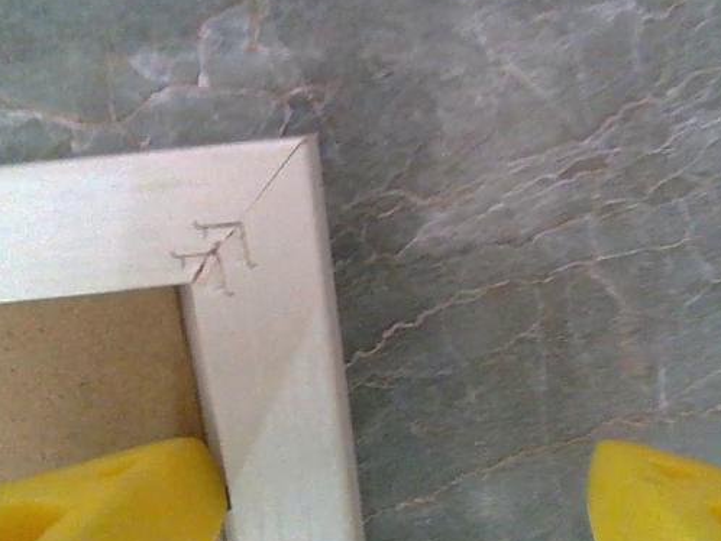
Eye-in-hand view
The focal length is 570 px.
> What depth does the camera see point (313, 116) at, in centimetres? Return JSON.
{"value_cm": 9.8}
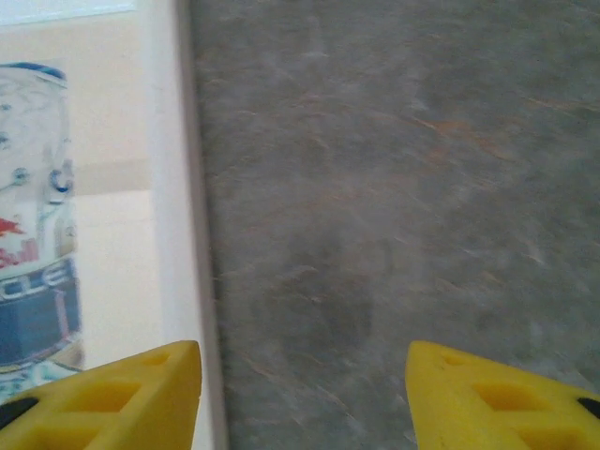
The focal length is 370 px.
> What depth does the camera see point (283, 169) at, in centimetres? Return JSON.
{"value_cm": 19.9}
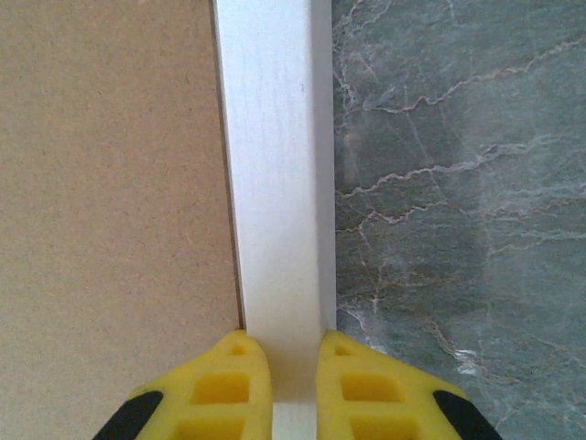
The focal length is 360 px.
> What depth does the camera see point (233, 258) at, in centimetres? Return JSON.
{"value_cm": 10.8}
